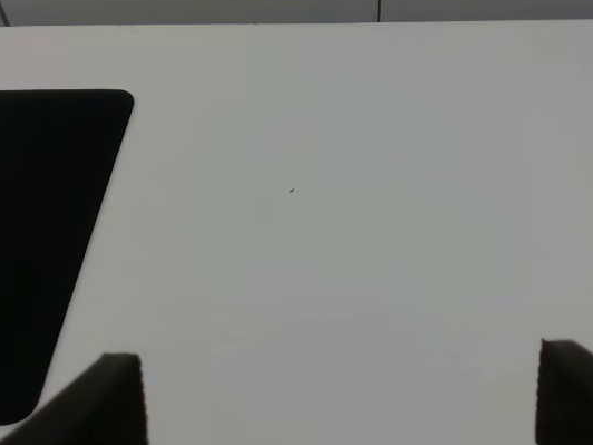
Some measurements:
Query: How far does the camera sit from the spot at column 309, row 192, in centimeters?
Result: About 51.1 cm from the camera.
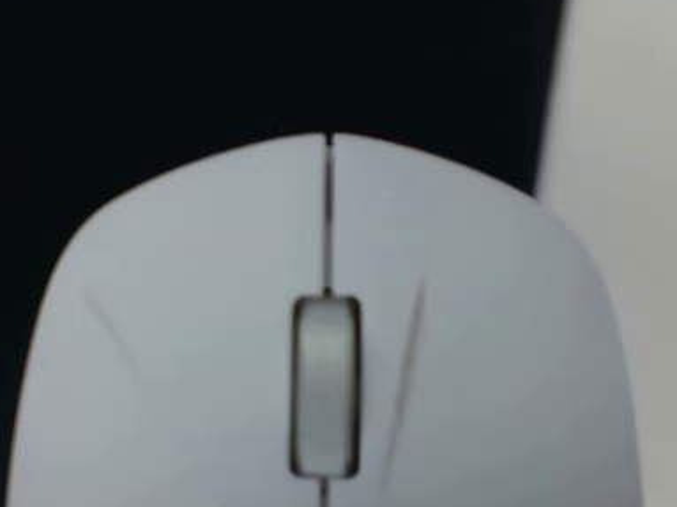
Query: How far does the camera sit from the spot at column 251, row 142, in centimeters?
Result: About 25.4 cm from the camera.
